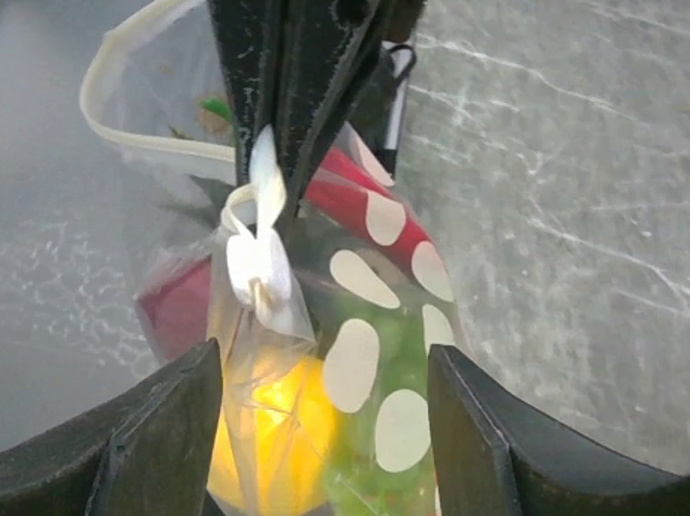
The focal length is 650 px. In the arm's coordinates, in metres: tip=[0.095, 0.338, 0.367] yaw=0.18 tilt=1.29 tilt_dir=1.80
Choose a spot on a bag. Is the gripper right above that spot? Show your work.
Bag: pixel (322, 304)
Where the gripper would land: (363, 417)
Gap right in the picture ≈ -0.011 m
Gap up in the picture ≈ 0.034 m
Picture right, in the arm's axes = (cos(yaw), sin(yaw)) = (cos(0.18), sin(0.18)) = (0.984, 0.179)
Picture up, in the arm's axes = (-sin(yaw), cos(yaw)) = (-0.179, 0.984)
Move = gap right × picture right + gap up × picture up = -0.011 × (0.984, 0.179) + 0.034 × (-0.179, 0.984) = (-0.017, 0.031) m
Goal = tip + move = (0.095, 0.338) + (-0.017, 0.031) = (0.078, 0.369) m
Distance to move = √((-0.017)² + 0.031²) = 0.035 m
Lined up (within 0.02 m)? 0.035 ≥ 0.02, so no
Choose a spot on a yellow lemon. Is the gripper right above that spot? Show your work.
Yellow lemon: pixel (297, 416)
Where the gripper would land: (363, 417)
Gap right in the picture ≈ -0.019 m
Gap up in the picture ≈ -0.002 m
Picture right, in the arm's axes = (cos(yaw), sin(yaw)) = (cos(0.18), sin(0.18)) = (0.984, 0.179)
Picture up, in the arm's axes = (-sin(yaw), cos(yaw)) = (-0.179, 0.984)
Move = gap right × picture right + gap up × picture up = -0.019 × (0.984, 0.179) + (-0.002) × (-0.179, 0.984) = (-0.018, -0.005) m
Goal = tip + move = (0.095, 0.338) + (-0.018, -0.005) = (0.077, 0.333) m
Distance to move = √((-0.018)² + (-0.005)²) = 0.019 m
Lined up (within 0.02 m)? 0.019 < 0.02, so yes
